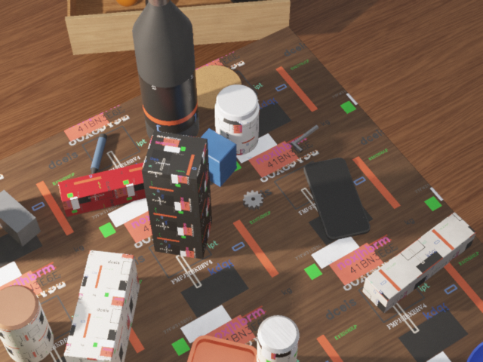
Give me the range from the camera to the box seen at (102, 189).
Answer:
1.39 m.
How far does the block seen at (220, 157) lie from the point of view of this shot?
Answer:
1.39 m.
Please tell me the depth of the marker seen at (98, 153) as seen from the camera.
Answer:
1.46 m.
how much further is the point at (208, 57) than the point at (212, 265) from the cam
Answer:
1.46 m.
